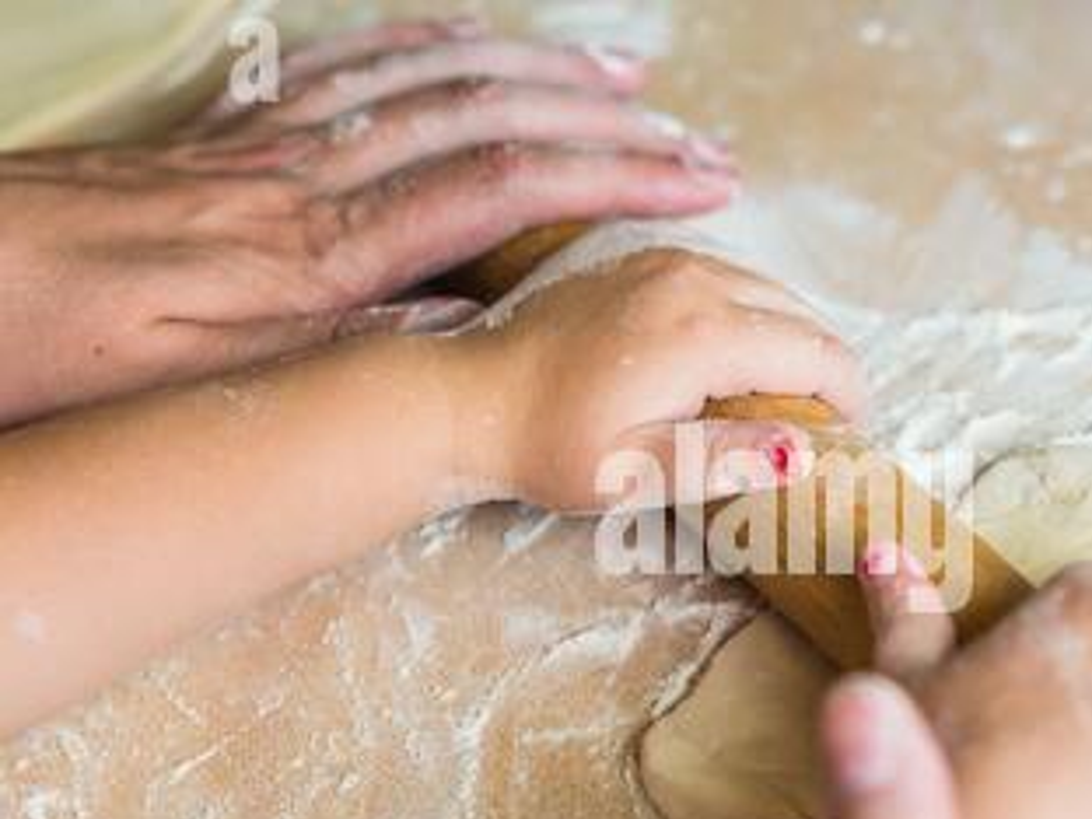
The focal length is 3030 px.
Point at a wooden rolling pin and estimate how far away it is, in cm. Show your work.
Location: (831, 519)
Edges: (495, 253), (978, 631)
Size in pixels = sqrt((978 - 495)**2 + (631 - 253)**2) = 613 px
Physical size ~ 15.0 cm
Distance from the camera = focal length * physical size / size in pixels = 3030 * 15.0 / 613 = 74.1 cm
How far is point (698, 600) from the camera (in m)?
0.780
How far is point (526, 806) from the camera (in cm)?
74.0
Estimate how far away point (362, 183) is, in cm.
88.8
